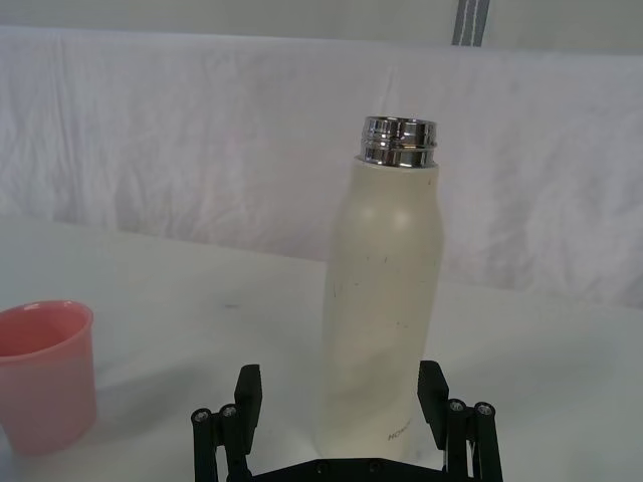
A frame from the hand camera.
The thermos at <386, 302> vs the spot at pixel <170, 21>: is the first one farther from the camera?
No
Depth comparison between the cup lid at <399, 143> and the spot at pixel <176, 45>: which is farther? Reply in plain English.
Seen from the camera, of the cup lid at <399, 143> and the spot at pixel <176, 45> the further one is the spot at pixel <176, 45>.
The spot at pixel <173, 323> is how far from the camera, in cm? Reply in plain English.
The distance between the lens and the spot at pixel <173, 323> is 41.3 centimeters.
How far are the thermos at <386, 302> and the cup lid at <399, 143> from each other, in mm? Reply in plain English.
As the crow flies, the thermos at <386, 302> to the cup lid at <399, 143> is 86 millimeters.
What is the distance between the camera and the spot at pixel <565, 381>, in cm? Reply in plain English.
The spot at pixel <565, 381> lies at roughly 36.7 centimeters from the camera.
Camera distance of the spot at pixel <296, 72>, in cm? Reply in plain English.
The camera sees the spot at pixel <296, 72> at a depth of 56.5 centimeters.
